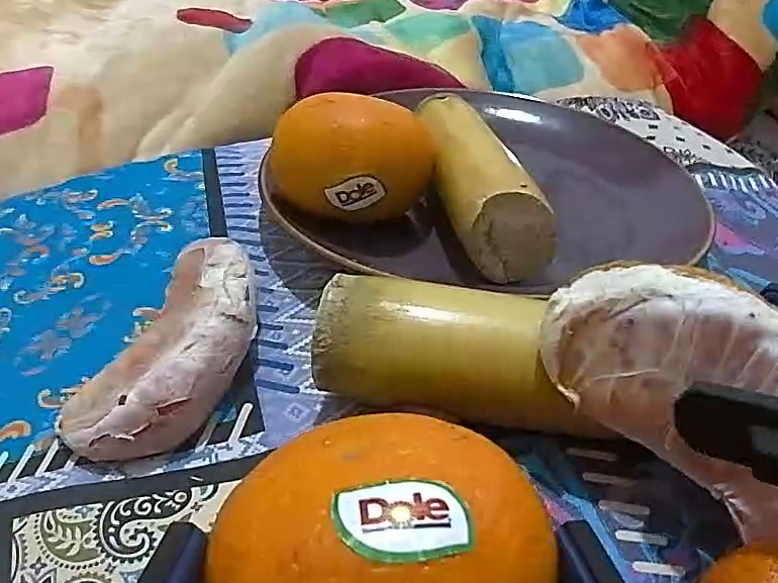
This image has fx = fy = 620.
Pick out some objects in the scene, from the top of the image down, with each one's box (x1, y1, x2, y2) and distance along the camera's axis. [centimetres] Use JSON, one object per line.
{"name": "dark round plate", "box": [260, 90, 714, 295], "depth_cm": 26.6}
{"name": "yellow tube", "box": [311, 275, 616, 438], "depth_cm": 16.1}

